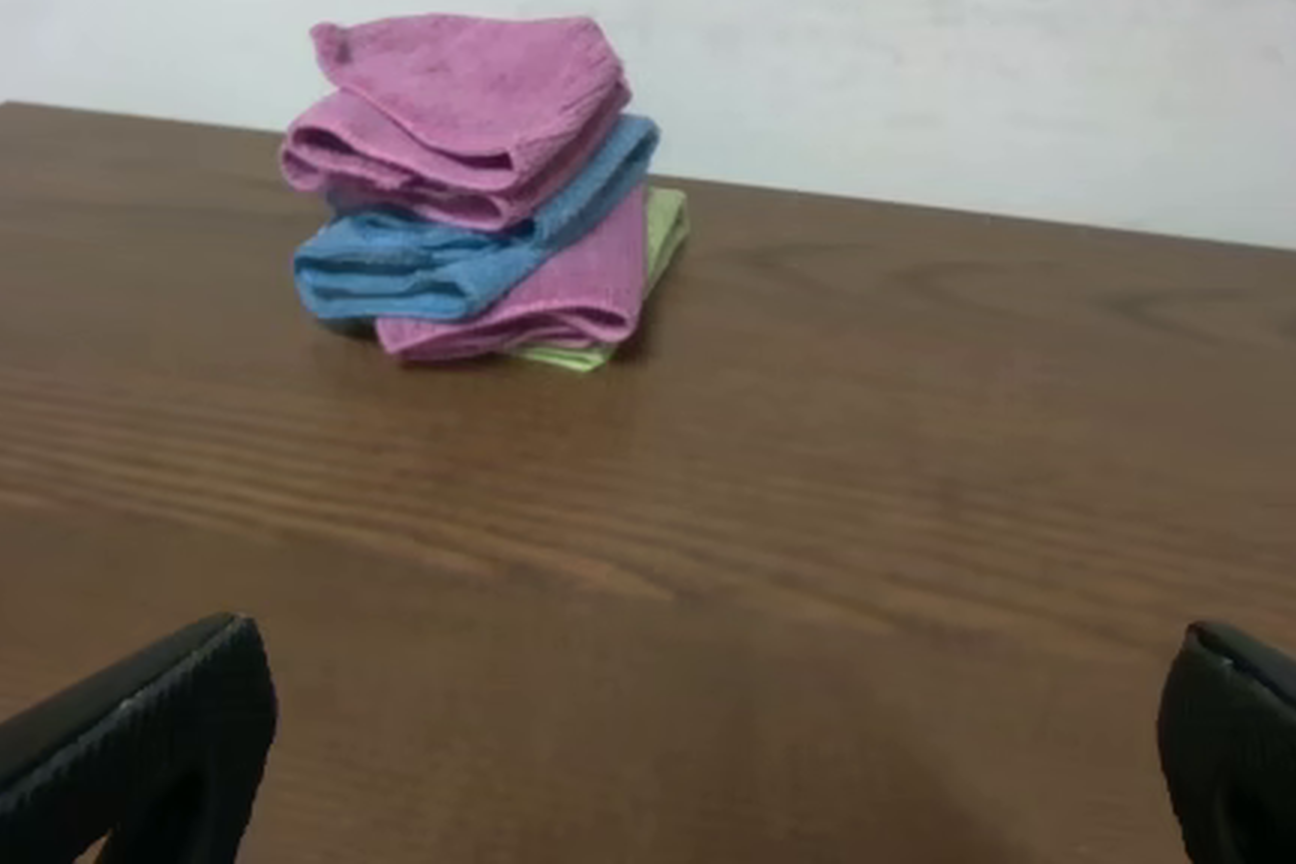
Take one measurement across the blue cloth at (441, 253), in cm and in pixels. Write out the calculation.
Actual size ≈ 15.6 cm
Opposite edges: (305, 301), (631, 187)
Apparent size = √((631 − 305)² + (301 − 187)²) = 345 px
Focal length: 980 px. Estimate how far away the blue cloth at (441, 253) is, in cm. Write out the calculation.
Distance = focal length × actual size / apparent size = 980 × 15.6 / 345 = 44.3 cm
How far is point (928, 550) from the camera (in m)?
0.350
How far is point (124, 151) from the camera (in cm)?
60.4
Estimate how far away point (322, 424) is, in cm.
38.9
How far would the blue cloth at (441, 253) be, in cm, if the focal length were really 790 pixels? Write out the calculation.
Distance = focal length × actual size / apparent size = 790 × 15.6 / 345 = 35.7 cm
